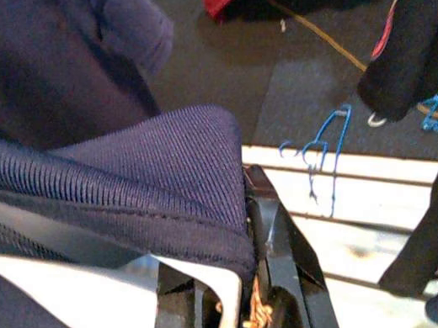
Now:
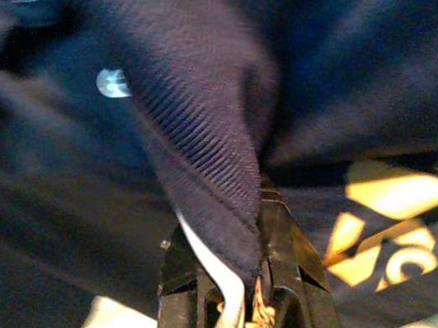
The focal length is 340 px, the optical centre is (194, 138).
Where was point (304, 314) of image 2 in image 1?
on the gripper
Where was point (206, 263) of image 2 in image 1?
moved
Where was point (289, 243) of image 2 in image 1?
on the gripper
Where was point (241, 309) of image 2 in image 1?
moved
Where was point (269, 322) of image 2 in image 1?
moved
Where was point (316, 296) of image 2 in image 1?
on the gripper
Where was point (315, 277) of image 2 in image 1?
on the gripper
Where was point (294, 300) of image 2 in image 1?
on the gripper
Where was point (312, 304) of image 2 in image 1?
on the gripper
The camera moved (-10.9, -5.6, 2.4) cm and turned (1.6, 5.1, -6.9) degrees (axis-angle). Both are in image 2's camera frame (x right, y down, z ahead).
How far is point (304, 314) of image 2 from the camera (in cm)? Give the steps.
In image 1: it moves with the camera, so can't triangulate
Depth ~ 6.1 cm
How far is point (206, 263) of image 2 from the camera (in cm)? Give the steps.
In image 1: it moved, so can't triangulate
Depth ~ 6.8 cm
